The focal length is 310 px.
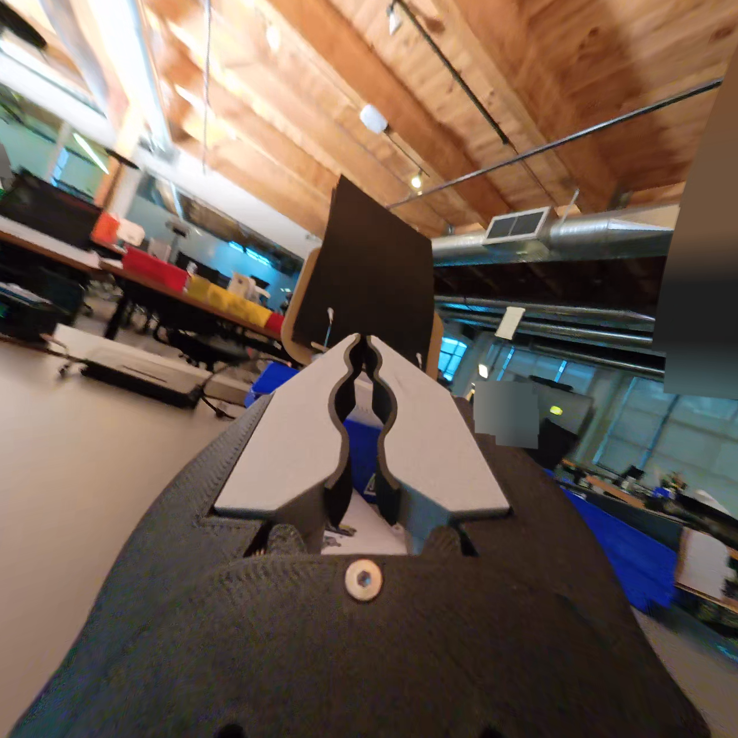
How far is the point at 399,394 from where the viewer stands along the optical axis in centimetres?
9.7

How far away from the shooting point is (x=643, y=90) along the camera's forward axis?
2.25m

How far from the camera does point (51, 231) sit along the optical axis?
2020 mm

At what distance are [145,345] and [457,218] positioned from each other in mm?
4499

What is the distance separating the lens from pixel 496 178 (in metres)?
3.74

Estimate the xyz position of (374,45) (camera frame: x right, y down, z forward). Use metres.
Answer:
(0.054, -2.938, 2.816)

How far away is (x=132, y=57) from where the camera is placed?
10.467ft

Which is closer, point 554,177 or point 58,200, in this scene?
point 58,200

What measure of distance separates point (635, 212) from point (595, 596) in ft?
11.33

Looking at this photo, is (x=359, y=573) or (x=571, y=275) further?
(x=571, y=275)

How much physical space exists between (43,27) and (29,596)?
737.7 centimetres

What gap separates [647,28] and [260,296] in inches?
117.22

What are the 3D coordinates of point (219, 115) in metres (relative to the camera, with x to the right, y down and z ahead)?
(-2.141, -3.619, 4.427)

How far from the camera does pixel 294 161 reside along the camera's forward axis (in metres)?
4.97

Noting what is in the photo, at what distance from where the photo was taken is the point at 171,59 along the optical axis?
3.99 metres

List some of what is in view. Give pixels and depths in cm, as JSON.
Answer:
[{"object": "power strip", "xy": [132, 375], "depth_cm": 40.9}]

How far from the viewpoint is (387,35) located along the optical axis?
2.67 metres

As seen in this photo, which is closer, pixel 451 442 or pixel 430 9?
pixel 451 442
